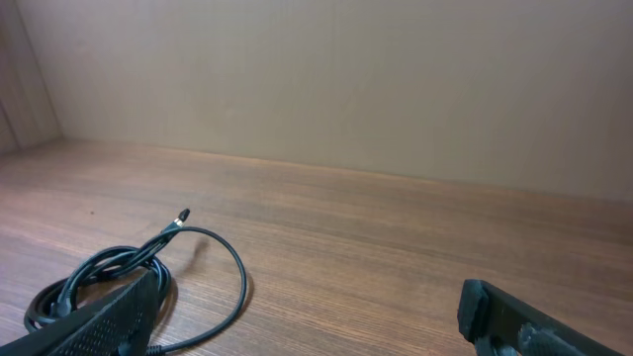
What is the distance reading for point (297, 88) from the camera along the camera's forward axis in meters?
0.63

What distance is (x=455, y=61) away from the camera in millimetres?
516

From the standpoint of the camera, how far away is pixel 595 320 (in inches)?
12.13

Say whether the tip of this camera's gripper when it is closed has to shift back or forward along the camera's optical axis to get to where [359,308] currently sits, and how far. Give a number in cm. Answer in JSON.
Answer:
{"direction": "forward", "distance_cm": 23.5}

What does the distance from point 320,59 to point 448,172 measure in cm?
31.5

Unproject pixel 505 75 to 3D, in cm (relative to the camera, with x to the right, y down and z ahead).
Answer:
(30.2, -15.9, 50.0)

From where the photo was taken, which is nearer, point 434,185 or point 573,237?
point 573,237

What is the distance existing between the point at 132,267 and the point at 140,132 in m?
0.56

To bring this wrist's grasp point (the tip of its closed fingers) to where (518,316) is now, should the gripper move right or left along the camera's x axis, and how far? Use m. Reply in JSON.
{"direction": "right", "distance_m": 0.046}

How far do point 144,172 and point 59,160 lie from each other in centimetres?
25.6

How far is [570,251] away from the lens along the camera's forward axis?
403 mm

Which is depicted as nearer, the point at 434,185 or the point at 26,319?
the point at 26,319

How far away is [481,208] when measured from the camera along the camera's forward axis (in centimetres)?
50.3

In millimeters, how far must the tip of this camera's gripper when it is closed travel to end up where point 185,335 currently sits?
268

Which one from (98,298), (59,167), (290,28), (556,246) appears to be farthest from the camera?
(59,167)

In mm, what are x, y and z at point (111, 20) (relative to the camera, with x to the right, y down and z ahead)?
(-450, -349, 707)

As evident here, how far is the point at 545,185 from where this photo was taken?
54.5 cm

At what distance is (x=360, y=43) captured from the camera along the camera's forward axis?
554 mm

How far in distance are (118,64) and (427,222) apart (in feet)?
2.51

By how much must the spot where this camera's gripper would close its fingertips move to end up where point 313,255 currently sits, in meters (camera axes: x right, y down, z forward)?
(0.000, 0.065, 0.313)

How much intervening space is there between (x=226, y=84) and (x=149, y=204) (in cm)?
29.2

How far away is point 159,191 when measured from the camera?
1.914 ft

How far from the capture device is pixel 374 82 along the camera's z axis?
1.878 feet

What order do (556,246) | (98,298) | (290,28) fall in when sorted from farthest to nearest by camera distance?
(290,28), (556,246), (98,298)

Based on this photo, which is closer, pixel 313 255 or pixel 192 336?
pixel 192 336

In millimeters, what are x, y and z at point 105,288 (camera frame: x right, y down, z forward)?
(-235, 126, 358)

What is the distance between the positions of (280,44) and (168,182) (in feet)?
1.11
